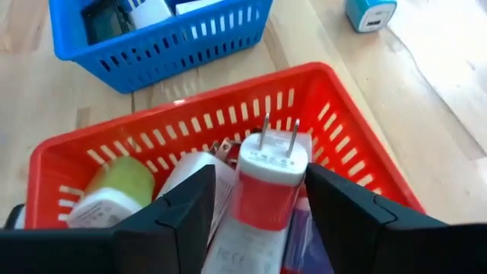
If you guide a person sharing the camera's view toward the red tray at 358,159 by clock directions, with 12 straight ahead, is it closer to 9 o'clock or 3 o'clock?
3 o'clock
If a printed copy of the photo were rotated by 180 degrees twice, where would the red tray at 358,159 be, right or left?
right
